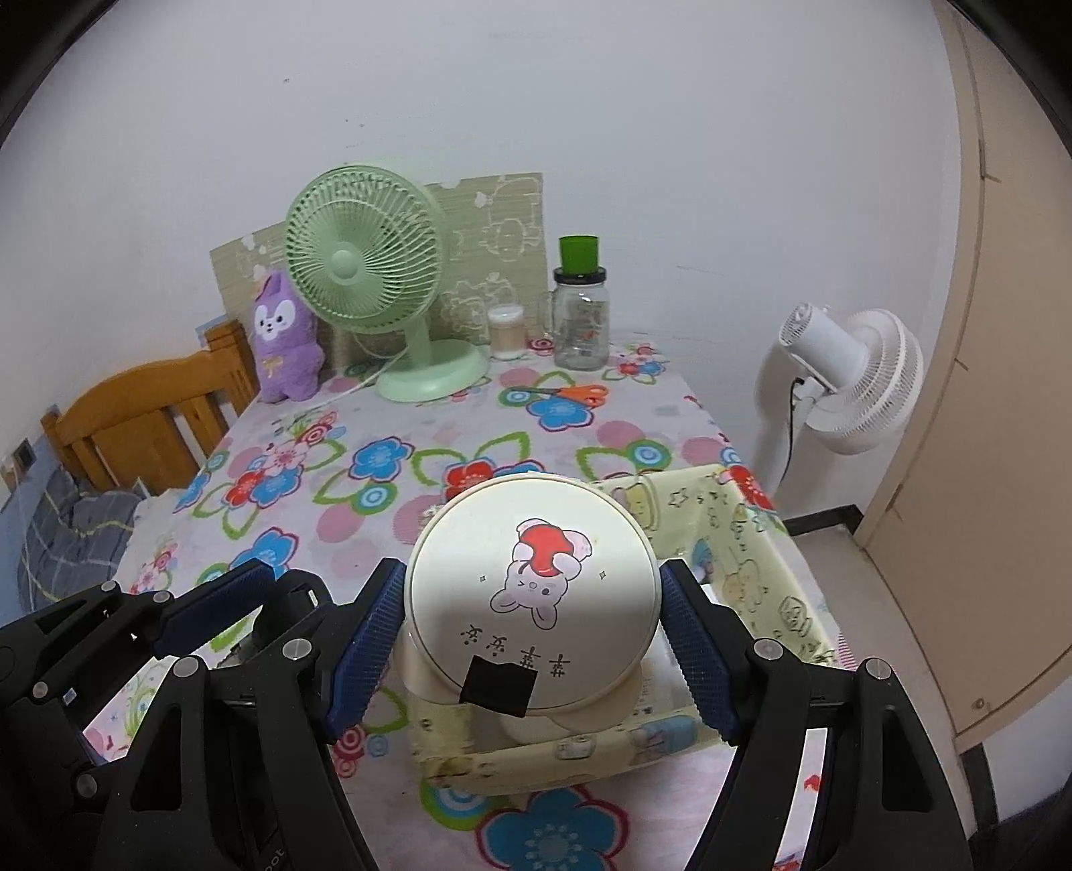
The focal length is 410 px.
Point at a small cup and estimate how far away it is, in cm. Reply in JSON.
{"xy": [506, 331], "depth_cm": 59.5}
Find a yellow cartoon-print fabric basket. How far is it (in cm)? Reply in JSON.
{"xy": [791, 590], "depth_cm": 17.4}
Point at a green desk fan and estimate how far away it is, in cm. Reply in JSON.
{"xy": [376, 282], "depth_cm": 40.1}
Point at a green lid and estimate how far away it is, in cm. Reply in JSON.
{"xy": [579, 254], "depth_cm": 47.9}
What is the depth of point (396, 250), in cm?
38.0
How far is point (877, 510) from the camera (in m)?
0.97
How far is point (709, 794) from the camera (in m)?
0.17
